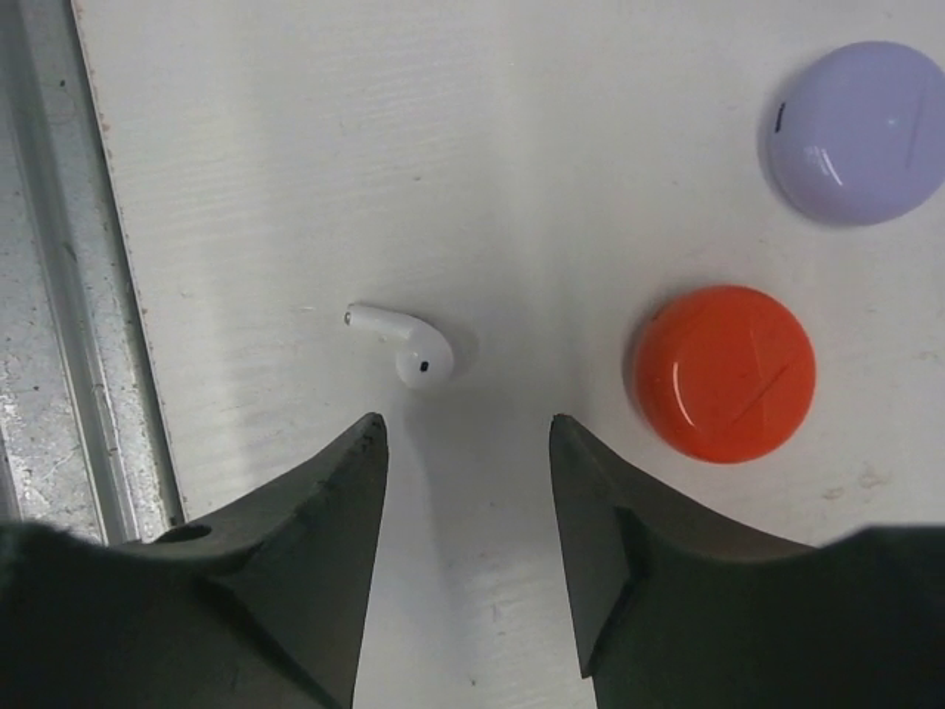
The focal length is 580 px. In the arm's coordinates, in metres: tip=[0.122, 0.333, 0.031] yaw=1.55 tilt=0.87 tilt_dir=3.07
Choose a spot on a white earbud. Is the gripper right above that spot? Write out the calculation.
White earbud: at (424, 355)
Spot straight below the gripper: (466, 419)
Offset right in the image ~ -0.012 m
Offset up in the image ~ 0.019 m
Image right, in the arm's axes = (cos(yaw), sin(yaw)) = (cos(1.55), sin(1.55)) = (0.021, 1.000)
Image up, in the arm's axes = (-sin(yaw), cos(yaw)) = (-1.000, 0.021)
Move = offset right * image right + offset up * image up = -0.012 * (0.021, 1.000) + 0.019 * (-1.000, 0.021) = (-0.019, -0.012) m
Target = tip + move = (0.122, 0.333) + (-0.019, -0.012) = (0.103, 0.321) m
Distance to move = sqrt((-0.019)**2 + (-0.012)**2) = 0.022 m
Lined up (within 0.02 m)? 0.022 >= 0.02, so no
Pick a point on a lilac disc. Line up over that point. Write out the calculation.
Lilac disc: at (858, 132)
Spot straight below the gripper: (466, 419)
Offset right in the image ~ 0.102 m
Offset up in the image ~ 0.078 m
Image right, in the arm's axes = (cos(yaw), sin(yaw)) = (cos(1.55), sin(1.55)) = (0.021, 1.000)
Image up, in the arm's axes = (-sin(yaw), cos(yaw)) = (-1.000, 0.021)
Move = offset right * image right + offset up * image up = 0.102 * (0.021, 1.000) + 0.078 * (-1.000, 0.021) = (-0.076, 0.104) m
Target = tip + move = (0.122, 0.333) + (-0.076, 0.104) = (0.046, 0.437) m
Distance to move = sqrt((-0.076)**2 + 0.104**2) = 0.129 m
Lined up before the move (within 0.02 m)? 0.129 >= 0.02, so no
